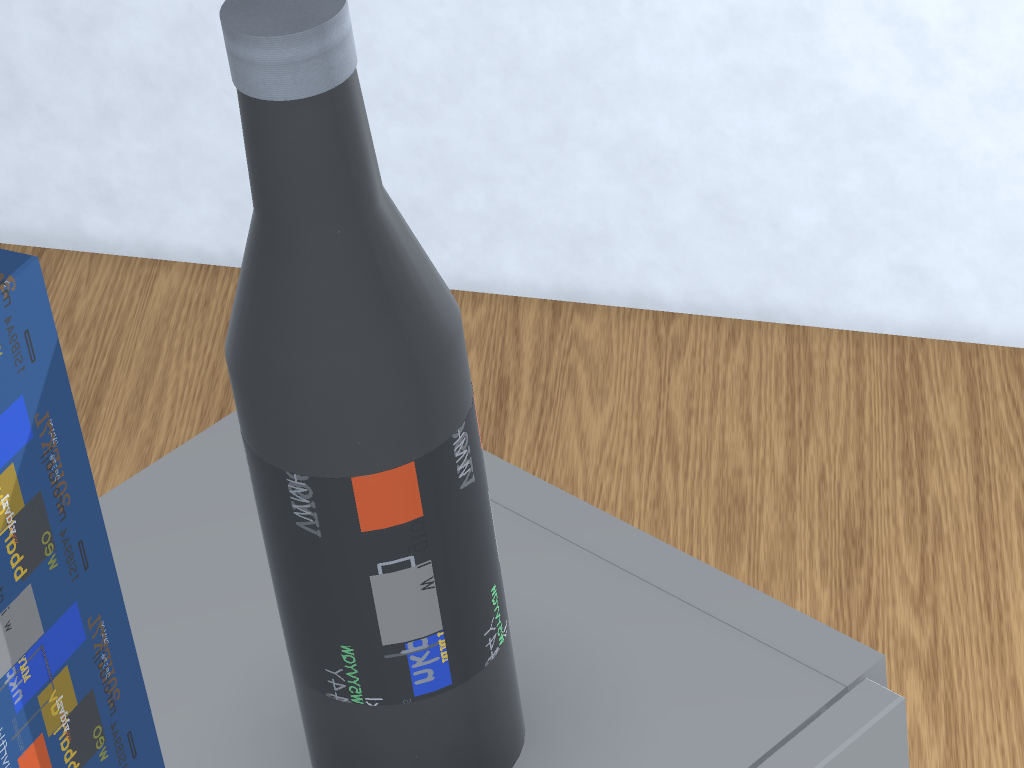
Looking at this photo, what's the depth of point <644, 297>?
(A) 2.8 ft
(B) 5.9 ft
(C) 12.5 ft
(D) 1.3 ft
C
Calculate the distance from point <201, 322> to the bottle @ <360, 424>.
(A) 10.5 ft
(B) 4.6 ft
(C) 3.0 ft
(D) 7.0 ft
A
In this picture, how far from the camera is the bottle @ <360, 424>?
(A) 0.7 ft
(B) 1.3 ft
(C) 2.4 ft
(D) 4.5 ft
C
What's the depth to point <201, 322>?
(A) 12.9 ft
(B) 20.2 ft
A
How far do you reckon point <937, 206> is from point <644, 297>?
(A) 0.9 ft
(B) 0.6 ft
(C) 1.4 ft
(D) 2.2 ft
C
